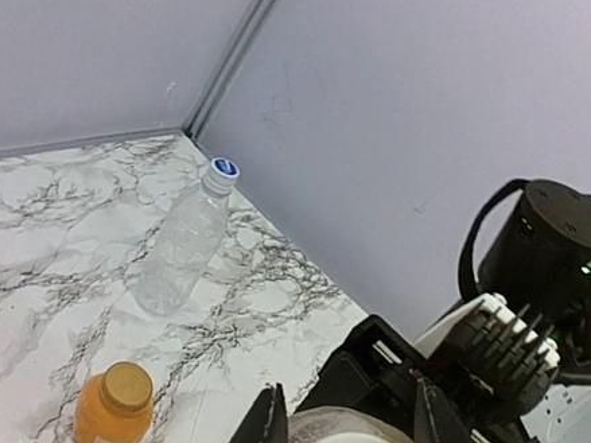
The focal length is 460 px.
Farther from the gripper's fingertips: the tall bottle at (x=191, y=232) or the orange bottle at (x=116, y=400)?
tall bottle
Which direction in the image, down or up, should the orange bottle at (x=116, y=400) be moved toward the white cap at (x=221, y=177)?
up
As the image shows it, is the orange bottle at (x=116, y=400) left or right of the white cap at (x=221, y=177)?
left
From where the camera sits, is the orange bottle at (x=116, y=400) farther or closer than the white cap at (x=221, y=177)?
closer
